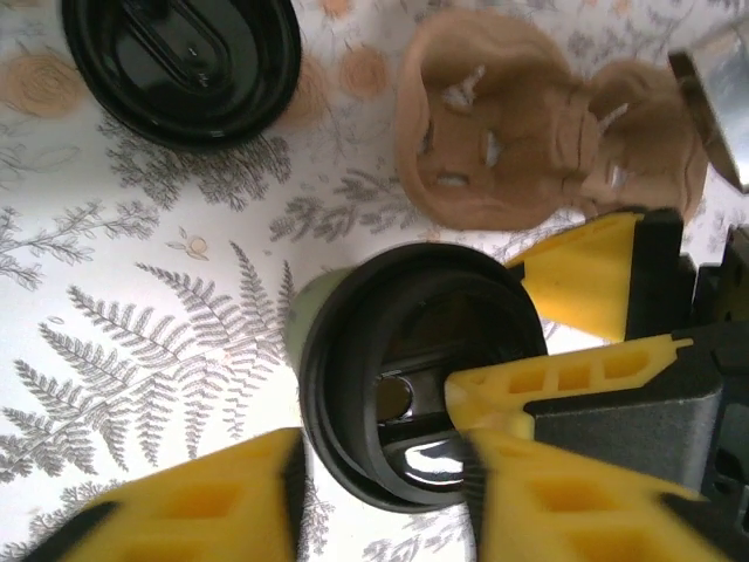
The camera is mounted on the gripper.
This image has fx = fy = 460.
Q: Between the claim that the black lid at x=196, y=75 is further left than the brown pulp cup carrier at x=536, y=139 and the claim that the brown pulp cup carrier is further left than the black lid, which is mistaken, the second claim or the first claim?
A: the second claim
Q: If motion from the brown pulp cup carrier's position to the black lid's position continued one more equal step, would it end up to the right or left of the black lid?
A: left
